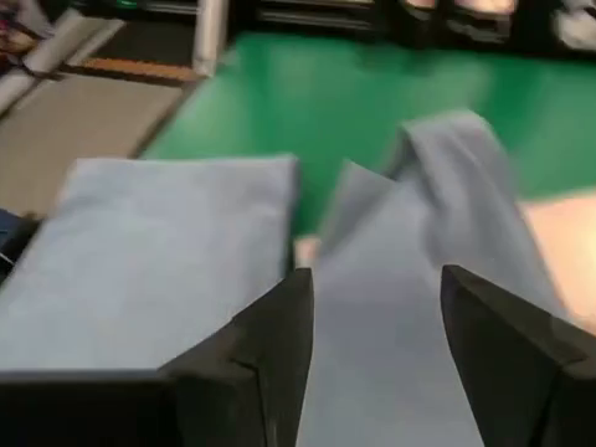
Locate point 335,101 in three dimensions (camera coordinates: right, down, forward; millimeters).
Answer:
(43, -136, 444)

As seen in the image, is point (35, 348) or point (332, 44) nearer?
point (35, 348)

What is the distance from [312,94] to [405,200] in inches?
8.82

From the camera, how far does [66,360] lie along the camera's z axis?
0.938 ft

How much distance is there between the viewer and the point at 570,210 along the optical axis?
0.31 m

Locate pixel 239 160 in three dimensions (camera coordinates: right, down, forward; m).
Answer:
(-0.054, -0.058, 0.380)

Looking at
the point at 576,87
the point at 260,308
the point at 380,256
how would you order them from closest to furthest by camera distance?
1. the point at 260,308
2. the point at 380,256
3. the point at 576,87

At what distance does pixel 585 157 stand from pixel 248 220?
0.31m

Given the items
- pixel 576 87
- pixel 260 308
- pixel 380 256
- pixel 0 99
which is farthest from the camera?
pixel 0 99

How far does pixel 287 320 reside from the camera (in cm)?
7.5

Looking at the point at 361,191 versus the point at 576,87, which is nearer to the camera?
the point at 361,191

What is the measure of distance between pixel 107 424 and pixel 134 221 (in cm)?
34.3

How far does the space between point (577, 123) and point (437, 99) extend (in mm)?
140

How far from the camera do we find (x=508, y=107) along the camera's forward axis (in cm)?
39.9

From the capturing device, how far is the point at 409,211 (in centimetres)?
27.9

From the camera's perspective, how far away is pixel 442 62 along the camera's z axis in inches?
18.18

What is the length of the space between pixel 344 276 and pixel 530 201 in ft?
0.59

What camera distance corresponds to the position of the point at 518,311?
0.07 metres

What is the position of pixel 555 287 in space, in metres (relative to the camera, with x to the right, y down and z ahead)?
(0.183, 0.046, 0.269)

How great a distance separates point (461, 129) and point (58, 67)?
253.3cm

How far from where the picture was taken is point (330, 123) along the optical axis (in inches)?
16.57

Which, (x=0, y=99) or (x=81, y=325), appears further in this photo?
(x=0, y=99)

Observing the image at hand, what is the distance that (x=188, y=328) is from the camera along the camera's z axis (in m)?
0.29
